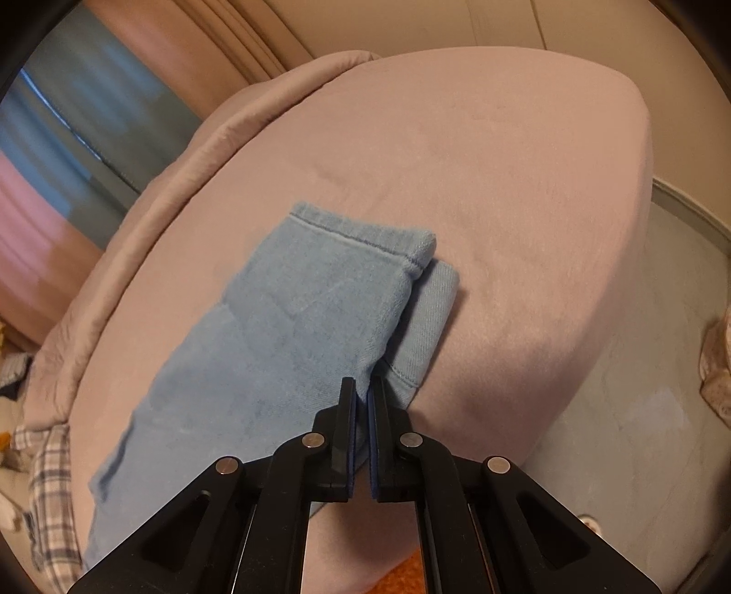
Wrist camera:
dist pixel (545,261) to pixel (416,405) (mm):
95
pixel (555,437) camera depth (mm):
86
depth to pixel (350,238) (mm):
161
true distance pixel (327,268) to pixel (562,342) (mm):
130
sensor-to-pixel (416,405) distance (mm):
116
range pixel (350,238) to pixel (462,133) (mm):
149
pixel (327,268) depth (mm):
162
